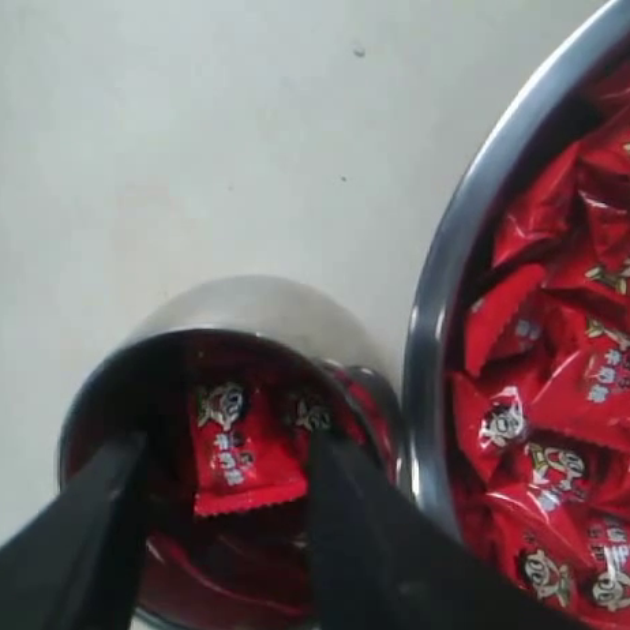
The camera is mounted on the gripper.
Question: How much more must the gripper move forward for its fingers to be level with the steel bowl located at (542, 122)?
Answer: Approximately 5.2 cm

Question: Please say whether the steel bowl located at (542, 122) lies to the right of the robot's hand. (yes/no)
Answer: Yes

